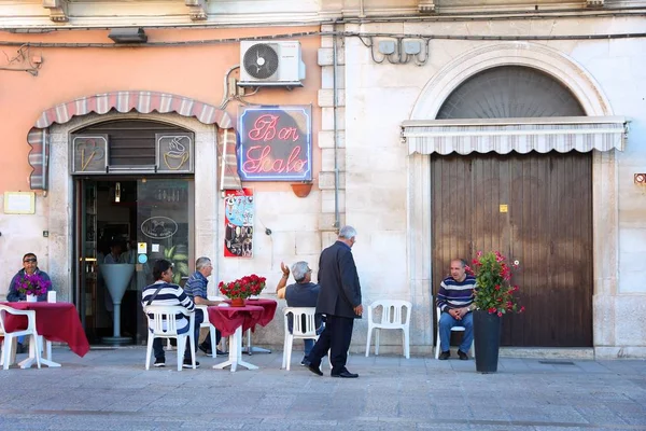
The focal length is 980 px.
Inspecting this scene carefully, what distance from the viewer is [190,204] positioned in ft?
45.5

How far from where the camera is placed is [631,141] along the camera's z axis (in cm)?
1277

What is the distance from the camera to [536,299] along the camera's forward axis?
43.0 feet

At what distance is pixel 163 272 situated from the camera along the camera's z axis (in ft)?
37.4

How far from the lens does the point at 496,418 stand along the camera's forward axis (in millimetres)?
8398

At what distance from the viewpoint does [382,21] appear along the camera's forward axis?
43.4ft

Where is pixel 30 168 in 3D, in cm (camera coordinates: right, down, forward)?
(-410, -66, 1373)

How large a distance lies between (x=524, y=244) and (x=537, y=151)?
1306 millimetres

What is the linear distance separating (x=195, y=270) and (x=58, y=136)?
115 inches

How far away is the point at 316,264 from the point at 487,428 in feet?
18.6

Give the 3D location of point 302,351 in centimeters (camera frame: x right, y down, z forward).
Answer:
(-29, 187, 1347)

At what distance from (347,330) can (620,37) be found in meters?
5.56

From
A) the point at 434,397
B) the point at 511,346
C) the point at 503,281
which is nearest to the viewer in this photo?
the point at 434,397

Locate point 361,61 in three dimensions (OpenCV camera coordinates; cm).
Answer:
(52, -208, 1329)

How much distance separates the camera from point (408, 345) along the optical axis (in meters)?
12.8

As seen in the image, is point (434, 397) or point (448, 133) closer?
point (434, 397)

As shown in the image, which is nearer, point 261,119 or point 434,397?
point 434,397

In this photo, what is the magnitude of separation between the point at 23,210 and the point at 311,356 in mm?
5225

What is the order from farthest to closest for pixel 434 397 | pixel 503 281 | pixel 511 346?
1. pixel 511 346
2. pixel 503 281
3. pixel 434 397

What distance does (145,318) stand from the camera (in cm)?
1409

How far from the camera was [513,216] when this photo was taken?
43.1 feet

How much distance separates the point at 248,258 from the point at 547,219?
409cm

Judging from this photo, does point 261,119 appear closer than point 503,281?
No
